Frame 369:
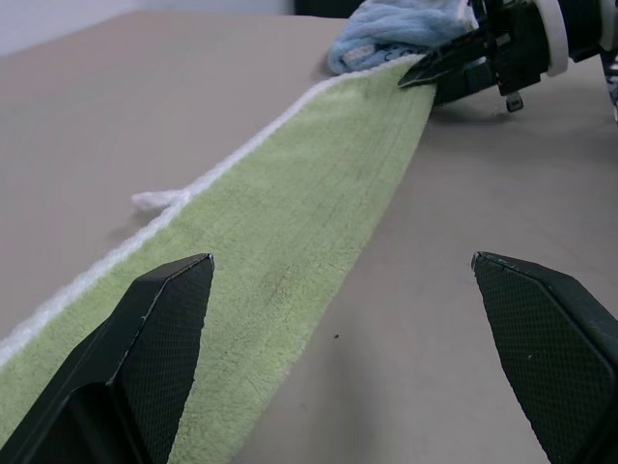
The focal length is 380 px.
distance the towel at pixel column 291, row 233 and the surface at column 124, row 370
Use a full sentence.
The vector from the towel at pixel column 291, row 233 to the surface at column 124, row 370 has a length of 6.0 inches.
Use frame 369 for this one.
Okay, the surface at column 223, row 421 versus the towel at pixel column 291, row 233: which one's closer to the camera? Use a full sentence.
Of the surface at column 223, row 421 and the towel at pixel column 291, row 233, the lower depth value goes to the surface at column 223, row 421.
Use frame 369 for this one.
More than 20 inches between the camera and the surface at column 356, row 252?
nope
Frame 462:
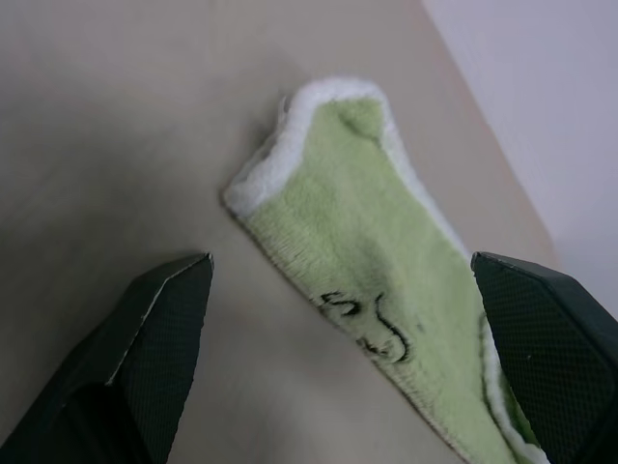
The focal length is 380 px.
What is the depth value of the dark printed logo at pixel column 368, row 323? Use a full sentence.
From the lens, the dark printed logo at pixel column 368, row 323 is about 5.3 inches away.
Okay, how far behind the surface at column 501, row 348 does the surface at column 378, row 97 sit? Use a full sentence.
The surface at column 378, row 97 is more remote from the camera than the surface at column 501, row 348 by 3.3 inches.
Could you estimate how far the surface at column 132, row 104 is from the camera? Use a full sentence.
The depth of the surface at column 132, row 104 is 3.7 inches.
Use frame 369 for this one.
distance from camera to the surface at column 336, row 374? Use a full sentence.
The distance from the camera to the surface at column 336, row 374 is 5.8 inches.
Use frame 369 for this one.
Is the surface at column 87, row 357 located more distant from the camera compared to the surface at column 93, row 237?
nope
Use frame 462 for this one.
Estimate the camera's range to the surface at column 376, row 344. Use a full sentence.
The scene depth at the surface at column 376, row 344 is 5.4 inches.
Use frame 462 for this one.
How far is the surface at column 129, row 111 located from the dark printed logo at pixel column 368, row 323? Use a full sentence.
A straight line from the surface at column 129, row 111 to the dark printed logo at pixel column 368, row 323 would be 3.9 inches long.
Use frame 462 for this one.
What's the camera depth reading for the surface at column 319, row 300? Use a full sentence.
The range from the camera to the surface at column 319, row 300 is 4.8 inches.
